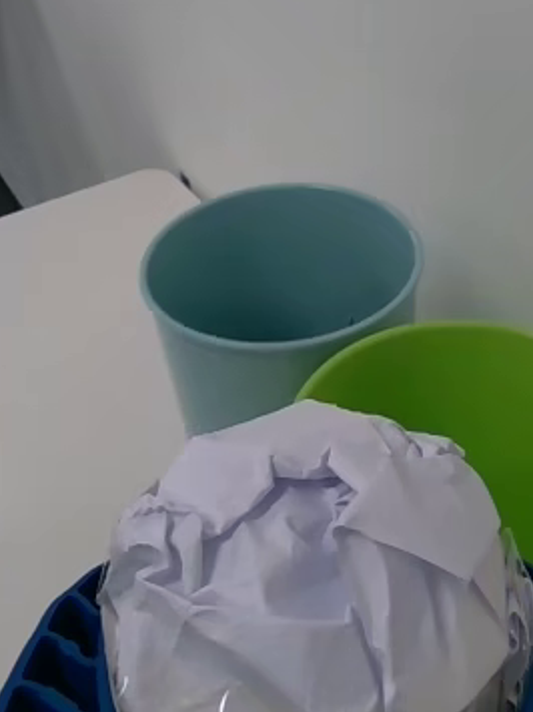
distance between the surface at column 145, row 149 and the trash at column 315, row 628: 1087mm
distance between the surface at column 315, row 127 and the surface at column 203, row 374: 319mm
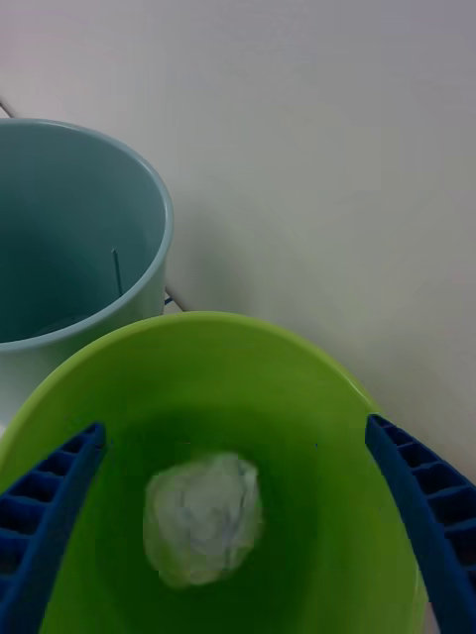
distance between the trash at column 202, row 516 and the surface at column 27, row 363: 160mm
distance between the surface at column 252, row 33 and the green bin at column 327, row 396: 204mm
